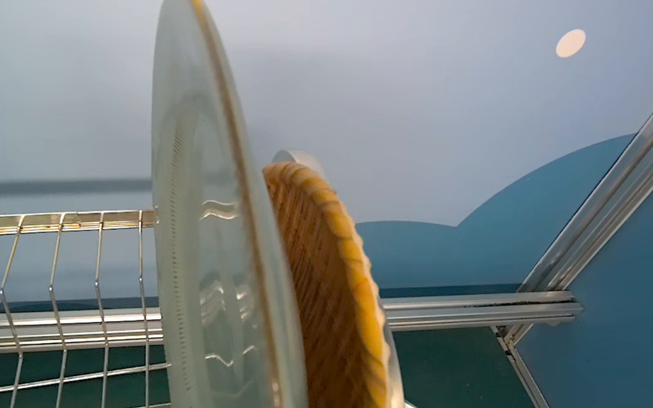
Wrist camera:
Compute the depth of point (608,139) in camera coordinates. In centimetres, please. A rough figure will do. The estimated depth of point (608,139) from the camera is 54 cm.
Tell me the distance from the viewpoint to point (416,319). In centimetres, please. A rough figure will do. Relative to the camera, point (416,319) sits at a depth of 60 cm.
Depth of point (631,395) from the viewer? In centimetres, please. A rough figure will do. The camera sees point (631,395) at a depth of 54 cm.
